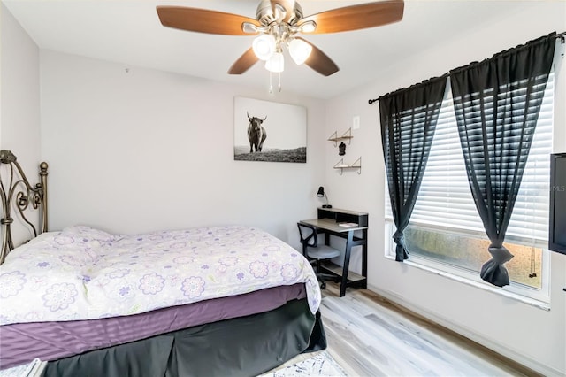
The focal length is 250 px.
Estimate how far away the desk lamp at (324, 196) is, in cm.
373.1
